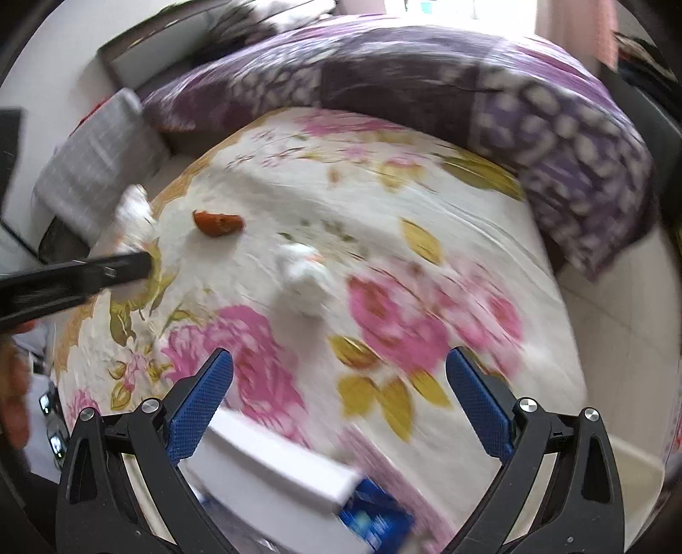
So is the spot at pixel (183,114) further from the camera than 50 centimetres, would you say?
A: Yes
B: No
A
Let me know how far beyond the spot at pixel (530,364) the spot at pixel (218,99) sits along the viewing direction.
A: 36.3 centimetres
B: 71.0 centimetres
A
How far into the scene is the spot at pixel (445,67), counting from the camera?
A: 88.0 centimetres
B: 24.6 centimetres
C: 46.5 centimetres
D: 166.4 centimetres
B
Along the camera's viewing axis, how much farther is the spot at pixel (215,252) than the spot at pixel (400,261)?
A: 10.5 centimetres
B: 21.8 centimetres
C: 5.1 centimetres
C
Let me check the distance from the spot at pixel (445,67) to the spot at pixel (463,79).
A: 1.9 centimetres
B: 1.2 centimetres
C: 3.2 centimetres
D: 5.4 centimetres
C
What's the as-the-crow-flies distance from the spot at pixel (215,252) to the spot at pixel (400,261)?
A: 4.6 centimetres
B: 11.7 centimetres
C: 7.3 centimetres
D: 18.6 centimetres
D
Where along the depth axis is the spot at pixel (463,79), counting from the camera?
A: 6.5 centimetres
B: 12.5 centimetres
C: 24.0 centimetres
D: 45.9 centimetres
C
